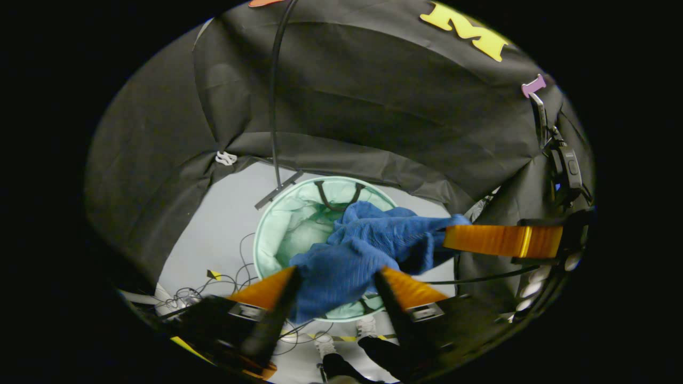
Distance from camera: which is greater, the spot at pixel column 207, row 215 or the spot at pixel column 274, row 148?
the spot at pixel column 207, row 215
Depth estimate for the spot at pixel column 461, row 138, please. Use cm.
around 55 cm
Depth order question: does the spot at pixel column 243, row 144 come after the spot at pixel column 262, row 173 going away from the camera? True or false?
false
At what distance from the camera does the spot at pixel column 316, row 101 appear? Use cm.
around 55 cm
